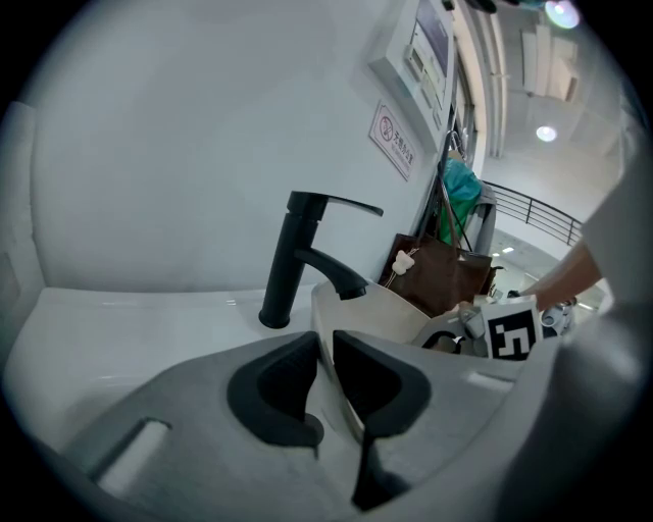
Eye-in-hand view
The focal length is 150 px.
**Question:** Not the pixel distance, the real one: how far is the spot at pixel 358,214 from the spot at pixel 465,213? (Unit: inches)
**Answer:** 23.2 in.

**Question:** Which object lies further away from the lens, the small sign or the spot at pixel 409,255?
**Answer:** The spot at pixel 409,255.

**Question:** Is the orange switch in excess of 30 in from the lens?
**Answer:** Can't see any orange switch.

